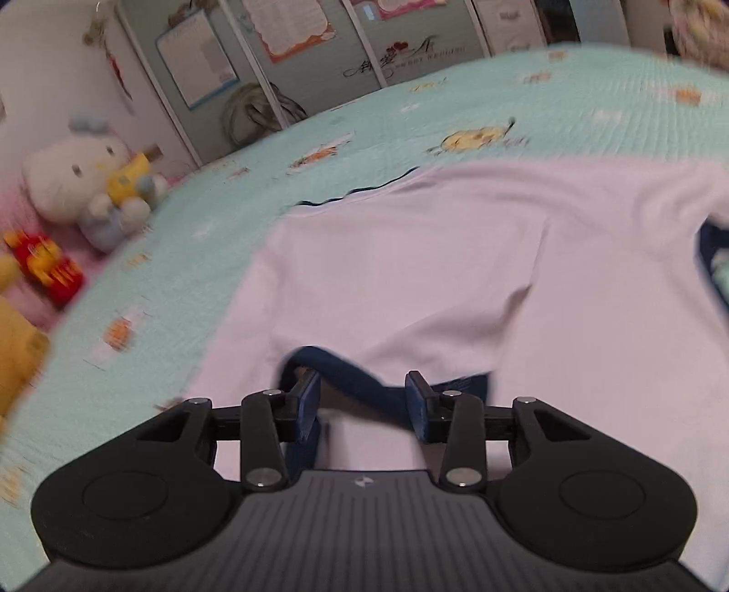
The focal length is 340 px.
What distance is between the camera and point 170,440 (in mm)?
68

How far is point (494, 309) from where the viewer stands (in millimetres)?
187

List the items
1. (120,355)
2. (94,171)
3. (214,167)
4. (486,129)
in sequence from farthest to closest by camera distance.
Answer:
1. (214,167)
2. (94,171)
3. (486,129)
4. (120,355)

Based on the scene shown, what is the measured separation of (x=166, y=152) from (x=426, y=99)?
1894mm

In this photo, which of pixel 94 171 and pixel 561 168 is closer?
pixel 561 168

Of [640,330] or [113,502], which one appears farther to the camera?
[640,330]

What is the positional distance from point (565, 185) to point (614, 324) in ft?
0.505

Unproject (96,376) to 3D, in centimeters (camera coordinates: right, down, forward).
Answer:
(-36.6, 10.7, 34.3)

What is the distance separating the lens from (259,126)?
1946 mm

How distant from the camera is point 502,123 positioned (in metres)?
0.418

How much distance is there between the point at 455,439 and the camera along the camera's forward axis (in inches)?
2.74

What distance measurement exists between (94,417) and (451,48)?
2225 millimetres

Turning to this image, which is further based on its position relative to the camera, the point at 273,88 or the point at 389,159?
the point at 273,88

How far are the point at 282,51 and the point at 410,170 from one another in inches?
75.81

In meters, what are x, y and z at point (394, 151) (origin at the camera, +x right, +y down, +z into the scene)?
(0.039, -0.213, 0.467)

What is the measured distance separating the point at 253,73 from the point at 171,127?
0.698 meters

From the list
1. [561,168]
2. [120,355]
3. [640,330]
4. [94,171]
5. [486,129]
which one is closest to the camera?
[640,330]

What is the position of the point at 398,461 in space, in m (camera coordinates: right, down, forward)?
(0.014, 0.075, 0.143)

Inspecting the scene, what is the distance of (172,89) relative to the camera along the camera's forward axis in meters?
1.704

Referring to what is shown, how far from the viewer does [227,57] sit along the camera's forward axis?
1.611 metres

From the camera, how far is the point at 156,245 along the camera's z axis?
0.667 m

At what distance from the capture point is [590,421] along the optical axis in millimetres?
118

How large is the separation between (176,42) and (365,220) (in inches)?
91.44
